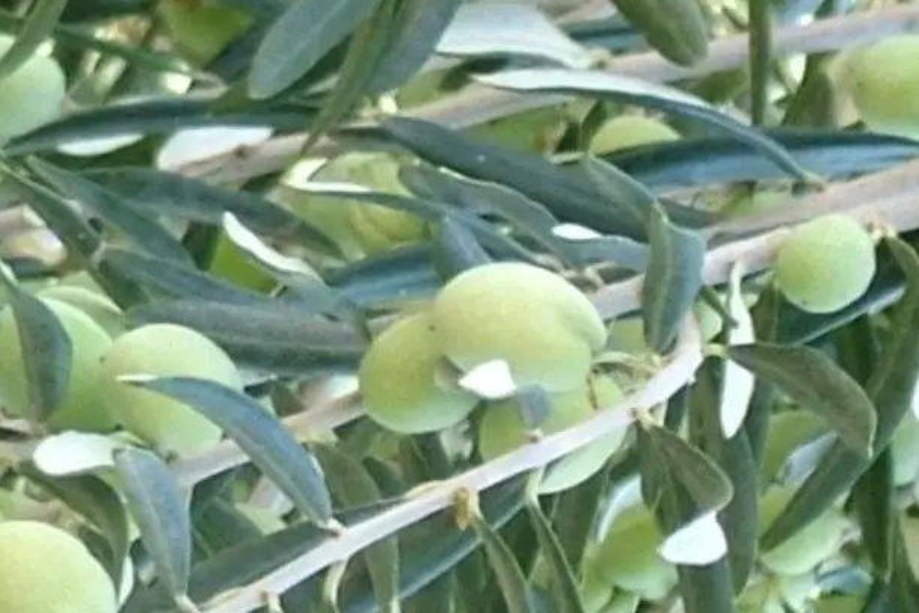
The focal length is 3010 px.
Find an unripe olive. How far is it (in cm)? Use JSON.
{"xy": [518, 325], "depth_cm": 37.9}
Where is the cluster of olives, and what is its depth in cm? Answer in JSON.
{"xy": [497, 366], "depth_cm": 37.5}
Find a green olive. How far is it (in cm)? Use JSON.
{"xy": [35, 591], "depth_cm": 36.9}
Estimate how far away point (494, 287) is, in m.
0.380
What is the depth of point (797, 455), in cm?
48.1
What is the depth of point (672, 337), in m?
0.406
